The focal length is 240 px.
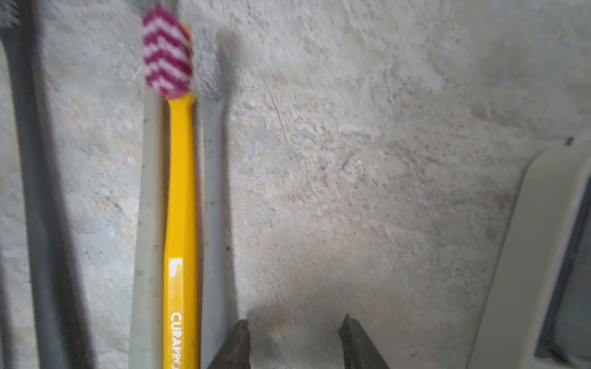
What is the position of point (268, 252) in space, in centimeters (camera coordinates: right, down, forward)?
(-1.1, 2.7, 9.8)

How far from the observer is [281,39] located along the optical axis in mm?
97

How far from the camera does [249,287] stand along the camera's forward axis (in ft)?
0.321

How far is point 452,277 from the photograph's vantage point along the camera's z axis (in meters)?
0.099

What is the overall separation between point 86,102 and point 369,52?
0.114 m

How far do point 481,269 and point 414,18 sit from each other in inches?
3.94

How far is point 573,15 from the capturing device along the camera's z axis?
99 millimetres

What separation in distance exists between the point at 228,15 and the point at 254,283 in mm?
101

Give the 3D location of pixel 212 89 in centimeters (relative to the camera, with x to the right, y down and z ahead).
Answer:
(-3.1, -3.3, 9.0)

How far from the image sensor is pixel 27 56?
9.0 centimetres

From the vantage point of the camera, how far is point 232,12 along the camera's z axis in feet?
0.316

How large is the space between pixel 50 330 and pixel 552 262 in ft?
0.608

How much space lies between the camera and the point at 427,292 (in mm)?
99

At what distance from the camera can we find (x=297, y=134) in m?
0.097

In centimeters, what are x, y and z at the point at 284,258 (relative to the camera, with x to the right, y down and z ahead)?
(-0.5, 2.9, 9.8)

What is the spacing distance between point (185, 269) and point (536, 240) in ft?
0.427

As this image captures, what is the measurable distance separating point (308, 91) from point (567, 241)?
10.4cm

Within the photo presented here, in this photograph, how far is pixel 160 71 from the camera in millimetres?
78
